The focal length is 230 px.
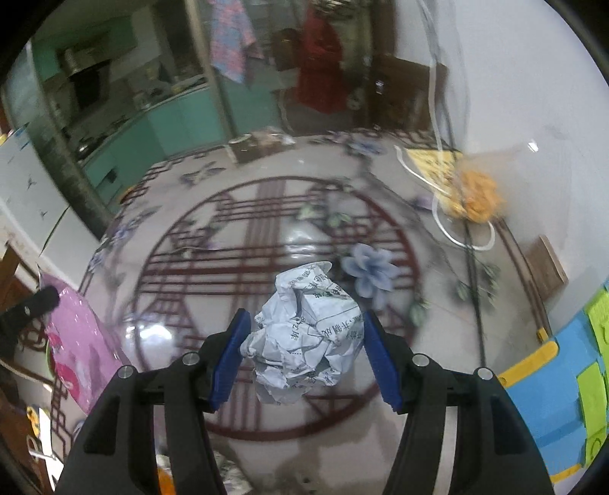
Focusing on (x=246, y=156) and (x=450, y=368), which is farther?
(x=246, y=156)

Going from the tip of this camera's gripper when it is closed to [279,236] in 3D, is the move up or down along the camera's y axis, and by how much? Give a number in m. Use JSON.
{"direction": "up", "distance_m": 0.066}

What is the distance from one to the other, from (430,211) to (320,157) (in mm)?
258

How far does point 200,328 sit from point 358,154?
1.460 ft

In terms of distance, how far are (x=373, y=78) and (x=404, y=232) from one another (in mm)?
784

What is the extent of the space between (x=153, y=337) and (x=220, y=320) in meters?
0.112

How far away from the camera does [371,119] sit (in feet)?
2.731

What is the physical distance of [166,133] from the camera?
2.141 m

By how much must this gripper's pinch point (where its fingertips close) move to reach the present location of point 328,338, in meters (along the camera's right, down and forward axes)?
(0.009, -0.002, -0.036)

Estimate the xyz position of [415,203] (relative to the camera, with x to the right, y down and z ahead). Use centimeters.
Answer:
(18.6, -8.9, 35.5)

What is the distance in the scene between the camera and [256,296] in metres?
0.289

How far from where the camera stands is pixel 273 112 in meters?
0.966

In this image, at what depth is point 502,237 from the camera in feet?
0.950

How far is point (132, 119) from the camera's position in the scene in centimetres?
164.5

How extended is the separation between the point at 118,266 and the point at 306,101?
89.6cm

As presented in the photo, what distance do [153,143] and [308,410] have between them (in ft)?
9.885

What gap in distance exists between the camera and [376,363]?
3.40 inches

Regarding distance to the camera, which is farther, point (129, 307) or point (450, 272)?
point (129, 307)

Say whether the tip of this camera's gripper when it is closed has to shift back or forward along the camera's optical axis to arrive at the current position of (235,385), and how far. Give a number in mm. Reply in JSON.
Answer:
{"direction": "forward", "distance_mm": 93}

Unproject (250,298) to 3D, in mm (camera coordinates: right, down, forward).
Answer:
(-69, 53, 287)

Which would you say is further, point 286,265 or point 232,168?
point 232,168

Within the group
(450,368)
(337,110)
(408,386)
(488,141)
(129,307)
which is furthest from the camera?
(337,110)

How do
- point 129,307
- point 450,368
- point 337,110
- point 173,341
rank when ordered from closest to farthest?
point 450,368
point 173,341
point 129,307
point 337,110

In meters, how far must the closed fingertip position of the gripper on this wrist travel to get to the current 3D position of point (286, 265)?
0.185

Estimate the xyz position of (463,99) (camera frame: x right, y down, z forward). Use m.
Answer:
(0.369, -0.366, 0.357)

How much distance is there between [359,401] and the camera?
0.653 ft

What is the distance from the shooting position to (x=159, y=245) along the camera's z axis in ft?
1.223
